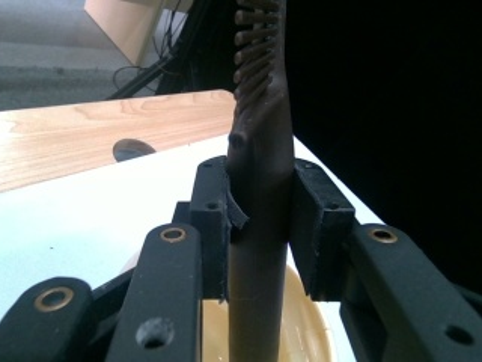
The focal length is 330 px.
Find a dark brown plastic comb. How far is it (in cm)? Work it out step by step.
Pixel: (261, 142)
Edge pixels: (231, 181), (289, 181)
Size in the image = 289 − 231 = 58 px
Actual size ≈ 1.7 cm
Distance from the camera = focal length × actual size ÷ size in the image = 330 × 1.7 ÷ 58 = 9.7 cm
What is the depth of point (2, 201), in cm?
21.6
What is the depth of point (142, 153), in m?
0.34
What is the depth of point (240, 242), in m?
0.10
